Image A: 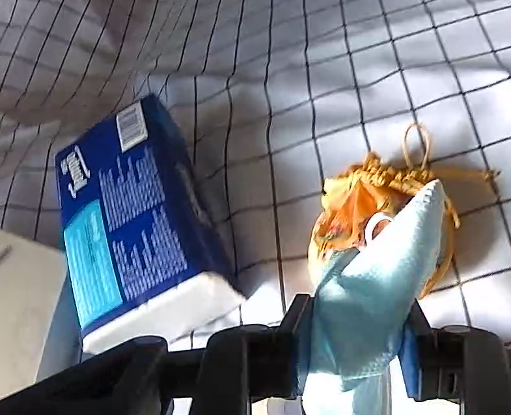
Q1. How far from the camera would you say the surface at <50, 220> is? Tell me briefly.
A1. It's about 41.3 centimetres away.

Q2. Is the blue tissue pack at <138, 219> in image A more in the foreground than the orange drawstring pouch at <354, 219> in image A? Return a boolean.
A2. False

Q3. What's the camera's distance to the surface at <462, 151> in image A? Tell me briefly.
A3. Roughly 28.0 centimetres.

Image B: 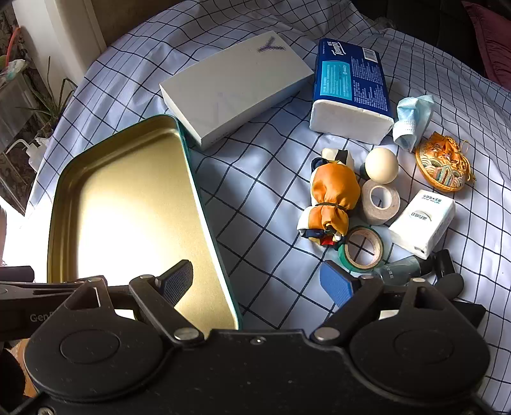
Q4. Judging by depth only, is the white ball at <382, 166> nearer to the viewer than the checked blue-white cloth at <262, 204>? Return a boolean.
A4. True

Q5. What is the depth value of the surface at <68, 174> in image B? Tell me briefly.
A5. Somewhere near 27.2 centimetres.

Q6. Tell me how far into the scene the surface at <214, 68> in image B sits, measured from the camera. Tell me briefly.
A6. 25.1 centimetres.

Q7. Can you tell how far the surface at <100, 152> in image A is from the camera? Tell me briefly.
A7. About 33.3 centimetres from the camera.

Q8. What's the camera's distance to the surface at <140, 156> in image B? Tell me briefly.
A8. About 29.7 centimetres from the camera.

